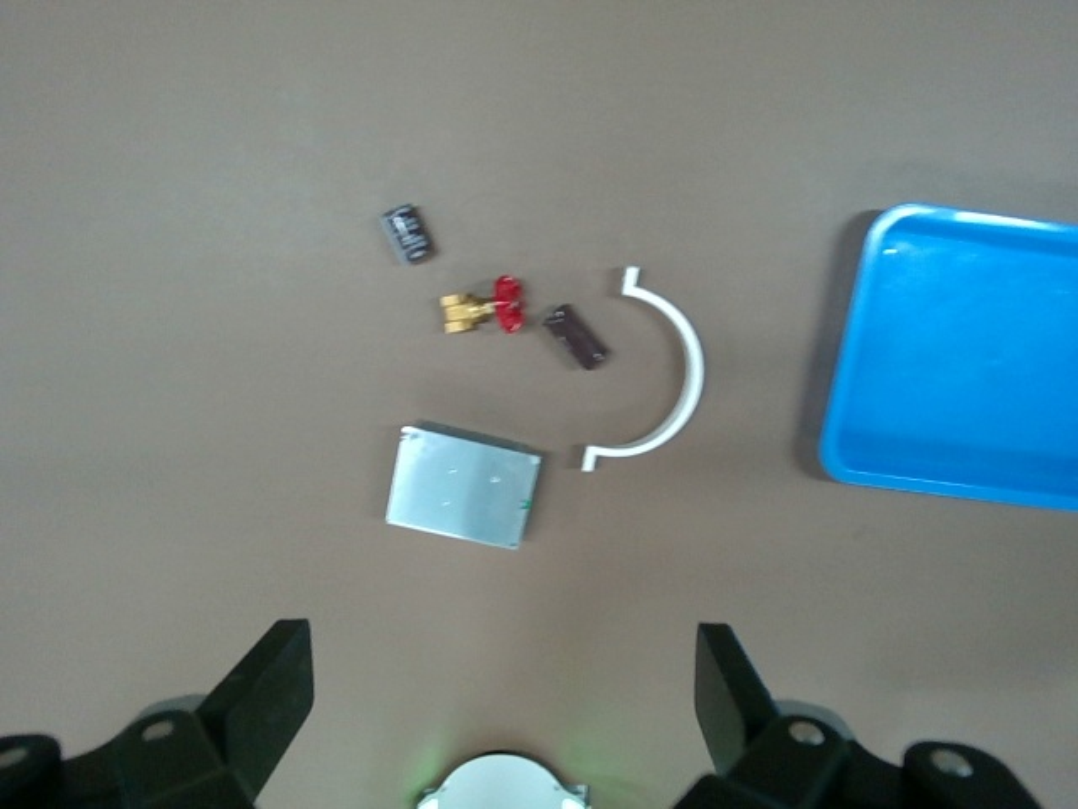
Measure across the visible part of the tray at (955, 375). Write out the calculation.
Physical size: about 26.4 cm
Opposite edges: (946, 493), (981, 212)
Apparent size = sqrt((981 - 946)^2 + (493 - 212)^2) = 283 px
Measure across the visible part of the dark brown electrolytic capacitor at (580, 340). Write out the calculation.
Physical size: about 6.6 cm
Opposite edges: (552, 311), (601, 362)
Apparent size = sqrt((601 - 552)^2 + (362 - 311)^2) = 71 px
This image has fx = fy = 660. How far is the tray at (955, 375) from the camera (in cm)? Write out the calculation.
Distance from the camera = focal length * physical size / apparent size = 660 * 26.4 / 283 = 61.6 cm
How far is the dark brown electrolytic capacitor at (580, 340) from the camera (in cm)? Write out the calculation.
Distance from the camera = focal length * physical size / apparent size = 660 * 6.6 / 71 = 61.4 cm
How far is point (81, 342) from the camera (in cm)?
62.5
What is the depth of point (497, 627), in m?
0.693
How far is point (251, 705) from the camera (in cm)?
12.0
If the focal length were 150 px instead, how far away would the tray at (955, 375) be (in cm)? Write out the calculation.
Distance from the camera = focal length * physical size / apparent size = 150 * 26.4 / 283 = 14.0 cm
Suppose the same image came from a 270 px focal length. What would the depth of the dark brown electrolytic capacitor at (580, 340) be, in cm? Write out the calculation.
Distance from the camera = focal length * physical size / apparent size = 270 * 6.6 / 71 = 25.1 cm
